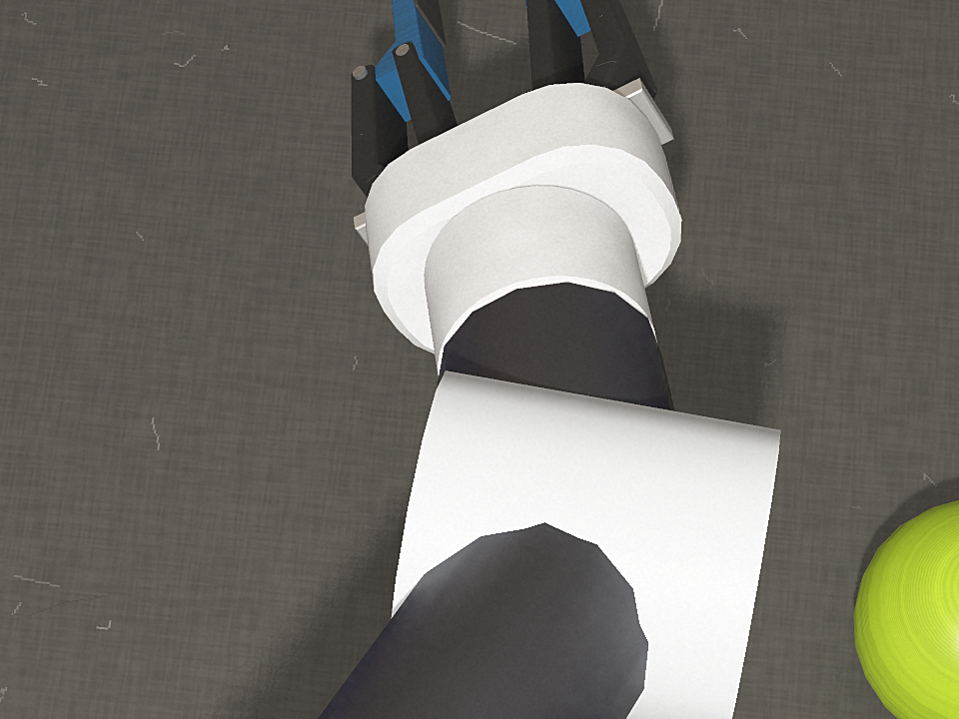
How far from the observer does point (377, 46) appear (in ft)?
3.492

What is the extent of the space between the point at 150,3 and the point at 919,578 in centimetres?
35.3

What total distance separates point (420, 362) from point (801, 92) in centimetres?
16.8

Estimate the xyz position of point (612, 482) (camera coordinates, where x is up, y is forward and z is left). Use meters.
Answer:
(-0.029, 0.715, -0.032)

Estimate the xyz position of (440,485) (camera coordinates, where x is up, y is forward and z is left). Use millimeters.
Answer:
(-30, 715, 9)

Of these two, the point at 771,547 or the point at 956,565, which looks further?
the point at 771,547

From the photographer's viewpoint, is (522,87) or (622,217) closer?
(622,217)

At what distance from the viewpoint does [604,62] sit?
0.857 metres

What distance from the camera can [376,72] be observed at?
35.91 inches

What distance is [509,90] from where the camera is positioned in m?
1.057

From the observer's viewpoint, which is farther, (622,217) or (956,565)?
(956,565)

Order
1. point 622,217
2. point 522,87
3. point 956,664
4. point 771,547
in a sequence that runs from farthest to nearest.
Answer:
1. point 522,87
2. point 771,547
3. point 956,664
4. point 622,217

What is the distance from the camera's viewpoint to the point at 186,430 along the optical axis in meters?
1.009

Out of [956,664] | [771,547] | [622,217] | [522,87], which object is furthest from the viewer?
[522,87]

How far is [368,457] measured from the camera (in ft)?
3.297

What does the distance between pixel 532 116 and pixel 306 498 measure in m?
0.220

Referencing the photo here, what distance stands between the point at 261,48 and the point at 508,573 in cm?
41.0

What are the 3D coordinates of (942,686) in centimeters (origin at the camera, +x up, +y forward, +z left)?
(-9.9, 91.2, -14.1)

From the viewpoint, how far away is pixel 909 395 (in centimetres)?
101.3

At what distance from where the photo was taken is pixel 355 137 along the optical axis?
2.926ft

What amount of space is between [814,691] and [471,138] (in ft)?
0.809

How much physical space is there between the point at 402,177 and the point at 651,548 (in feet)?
0.562

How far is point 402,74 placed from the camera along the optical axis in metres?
0.899
